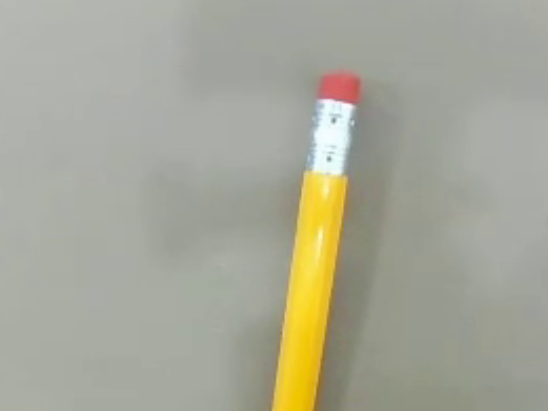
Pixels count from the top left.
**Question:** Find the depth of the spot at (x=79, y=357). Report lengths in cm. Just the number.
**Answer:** 14.3

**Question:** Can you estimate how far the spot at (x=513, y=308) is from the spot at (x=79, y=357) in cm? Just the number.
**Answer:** 8.3

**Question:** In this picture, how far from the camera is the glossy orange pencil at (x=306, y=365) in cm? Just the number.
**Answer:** 13.2

